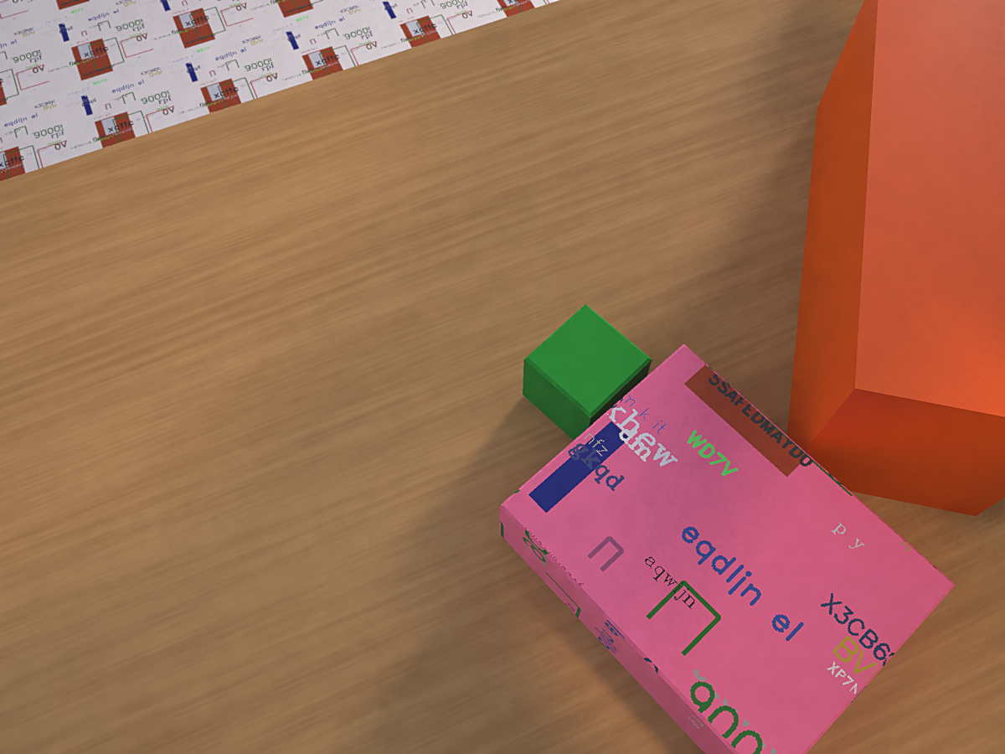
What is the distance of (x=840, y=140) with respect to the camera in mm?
289

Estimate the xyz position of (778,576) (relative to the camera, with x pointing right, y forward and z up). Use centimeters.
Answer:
(7.0, 23.6, -5.1)

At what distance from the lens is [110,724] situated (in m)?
0.248

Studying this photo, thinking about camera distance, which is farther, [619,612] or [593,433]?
[593,433]

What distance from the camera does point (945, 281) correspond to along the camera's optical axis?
0.764ft

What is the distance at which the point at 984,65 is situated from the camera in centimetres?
26.4

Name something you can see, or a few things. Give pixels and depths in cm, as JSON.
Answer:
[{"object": "box", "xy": [721, 563], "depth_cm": 23.8}]

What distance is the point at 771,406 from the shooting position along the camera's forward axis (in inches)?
11.31

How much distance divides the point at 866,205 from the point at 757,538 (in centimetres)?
9.2

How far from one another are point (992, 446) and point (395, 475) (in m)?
0.162

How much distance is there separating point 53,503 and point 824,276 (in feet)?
0.783

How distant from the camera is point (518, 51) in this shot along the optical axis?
35.1cm

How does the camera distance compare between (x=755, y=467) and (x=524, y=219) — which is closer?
(x=755, y=467)

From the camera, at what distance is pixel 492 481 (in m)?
0.277

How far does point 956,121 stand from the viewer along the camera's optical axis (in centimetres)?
25.5

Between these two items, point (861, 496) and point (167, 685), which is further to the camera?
point (861, 496)

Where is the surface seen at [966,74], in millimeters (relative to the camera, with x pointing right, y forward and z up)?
(132, 263, 86)

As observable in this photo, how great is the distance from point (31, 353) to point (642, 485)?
198 mm
